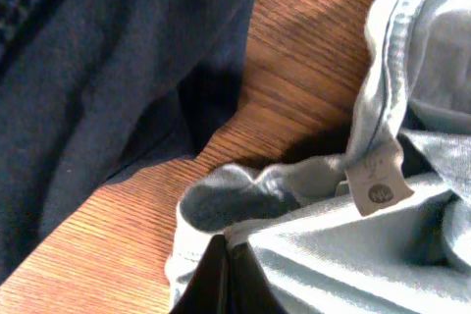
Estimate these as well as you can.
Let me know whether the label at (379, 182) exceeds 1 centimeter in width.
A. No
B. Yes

B

